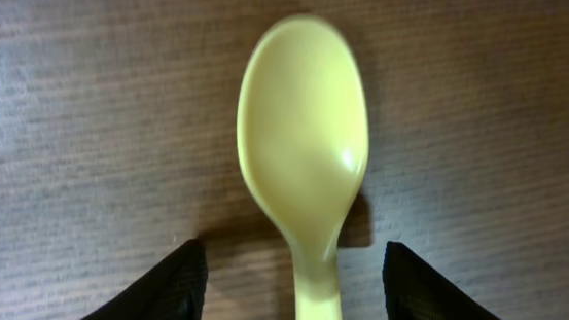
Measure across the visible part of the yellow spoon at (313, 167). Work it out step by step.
True size ~ 3.2 cm
Opposite edges: (242, 167), (365, 167)
Apparent size = 365 - 242 = 123 px
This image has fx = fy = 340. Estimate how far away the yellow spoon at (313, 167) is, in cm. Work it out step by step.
Distance = focal length * true size / apparent size = 340 * 3.2 / 123 = 8.8 cm
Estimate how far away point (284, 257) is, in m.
0.102
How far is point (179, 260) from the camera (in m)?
0.077
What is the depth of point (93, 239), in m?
0.091
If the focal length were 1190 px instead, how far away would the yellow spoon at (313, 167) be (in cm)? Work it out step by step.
Distance = focal length * true size / apparent size = 1190 * 3.2 / 123 = 31.0 cm
